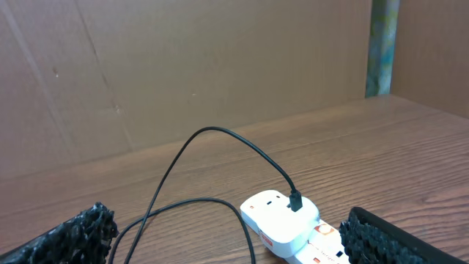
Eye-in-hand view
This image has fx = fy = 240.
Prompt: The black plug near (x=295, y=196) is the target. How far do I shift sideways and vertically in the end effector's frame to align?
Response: Right: 6.9 cm / down: 10.3 cm.

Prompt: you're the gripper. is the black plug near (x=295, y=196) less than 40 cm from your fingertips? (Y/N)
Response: Y.

